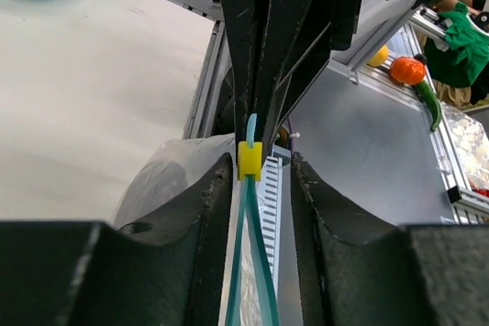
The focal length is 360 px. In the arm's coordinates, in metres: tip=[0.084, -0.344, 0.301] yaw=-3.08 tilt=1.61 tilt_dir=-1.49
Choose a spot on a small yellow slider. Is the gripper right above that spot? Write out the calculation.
Small yellow slider: at (250, 160)
Spot straight below the gripper: (128, 317)
Gap right in the picture ~ -0.010 m (measured parallel to the ground, though from here the point appears right of the landing spot)
Gap up in the picture ~ -0.009 m (measured parallel to the ground, though from here the point appears above the landing spot)
Picture right, in the arm's axes = (cos(yaw), sin(yaw)) = (cos(-3.08), sin(-3.08)) = (-0.998, -0.062)
Picture up, in the arm's axes = (-sin(yaw), cos(yaw)) = (0.062, -0.998)
Move = gap right * picture right + gap up * picture up = -0.010 * (-0.998, -0.062) + (-0.009) * (0.062, -0.998) = (0.009, 0.010) m
Target = tip + move = (0.084, -0.344) + (0.009, 0.010) = (0.093, -0.334) m
Length of the move = sqrt(0.009**2 + 0.010**2) = 0.013 m
Lined up (within 0.02 m)? 0.013 < 0.02, so yes
